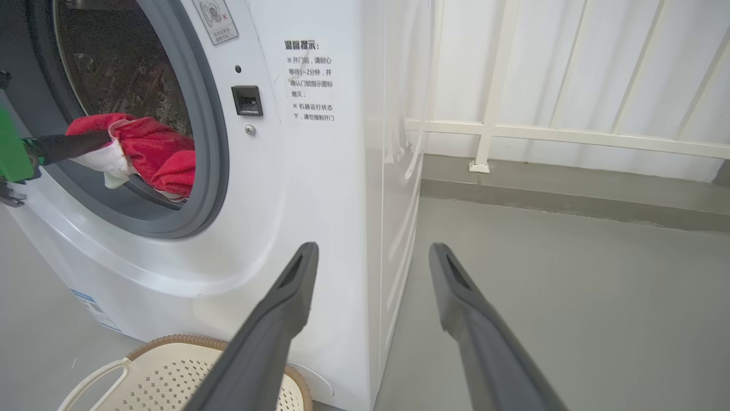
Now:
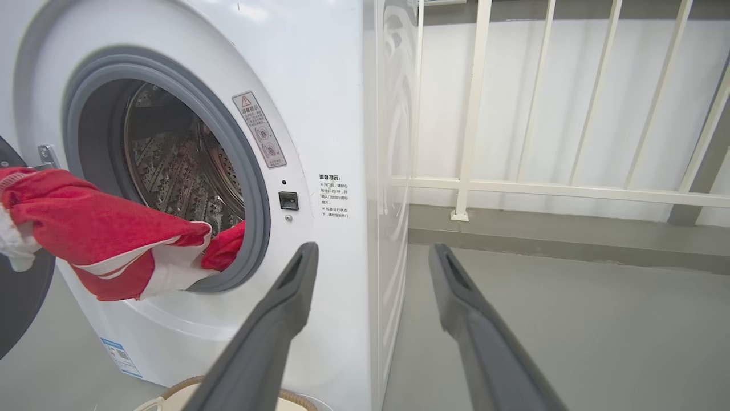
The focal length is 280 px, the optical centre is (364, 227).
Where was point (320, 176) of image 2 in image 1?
[287, 43]
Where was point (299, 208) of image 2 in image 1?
[263, 112]
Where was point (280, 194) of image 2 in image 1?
[235, 90]
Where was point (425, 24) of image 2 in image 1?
out of view
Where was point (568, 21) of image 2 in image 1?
out of view
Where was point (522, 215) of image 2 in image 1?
[549, 168]
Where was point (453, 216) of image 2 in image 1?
[472, 166]
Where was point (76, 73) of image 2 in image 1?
out of view
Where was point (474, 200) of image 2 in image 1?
[496, 150]
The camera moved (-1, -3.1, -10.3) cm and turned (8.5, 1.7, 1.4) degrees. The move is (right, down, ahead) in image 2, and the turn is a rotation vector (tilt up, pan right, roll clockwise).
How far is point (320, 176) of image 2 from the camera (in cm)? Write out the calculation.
In image 1: (287, 43)
Lens distortion: small
Without the rotation = (287, 43) rotated by (-8.5, -1.7, -1.4) degrees = (281, 98)
Parallax in y = 98 - 176 = -78 px
Pixels from centre = 98 - 227 = -129 px
Depth = (focal length × move down - pixels from centre × move ahead) / parallax = (280 × (-3.1) - (-129) × (-10.3)) / (-78) = (-868 - 1328.7) / (-78) = -2196.7 / (-78) = 28.2 cm
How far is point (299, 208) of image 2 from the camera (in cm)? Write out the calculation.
In image 1: (263, 112)
Lens distortion: small
Without the rotation = (263, 112) rotated by (-8.5, -1.7, -1.4) degrees = (256, 160)
Parallax in y = 160 - 208 = -48 px
Pixels from centre = 160 - 227 = -67 px
Depth = (focal length × move down - pixels from centre × move ahead) / parallax = (280 × (-3.1) - (-67) × (-10.3)) / (-48) = (-868 - 690.1) / (-48) = -1558.1 / (-48) = 32.5 cm
